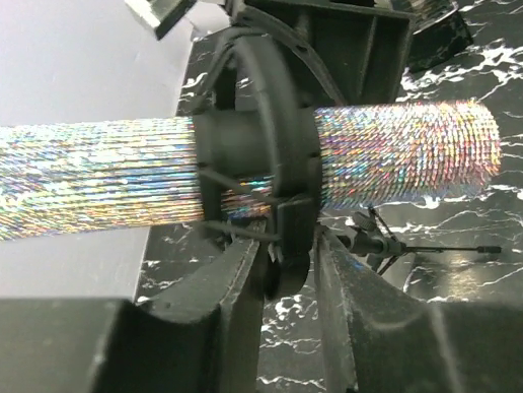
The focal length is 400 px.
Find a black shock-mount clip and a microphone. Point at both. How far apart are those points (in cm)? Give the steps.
Black shock-mount clip: pixel (272, 142), depth ≈ 11.4 cm
Microphone: pixel (51, 180), depth ≈ 11.7 cm
Difference in the image plane ≈ 6.7 cm
Depth difference = 11.7 − 11.4 = 0.3 cm
Distance = √(difference in the image plane² + depth difference²) = √(6.7² + 0.3²) = 6.7 cm
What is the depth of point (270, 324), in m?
0.550
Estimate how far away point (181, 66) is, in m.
0.888
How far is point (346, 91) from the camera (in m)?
0.233
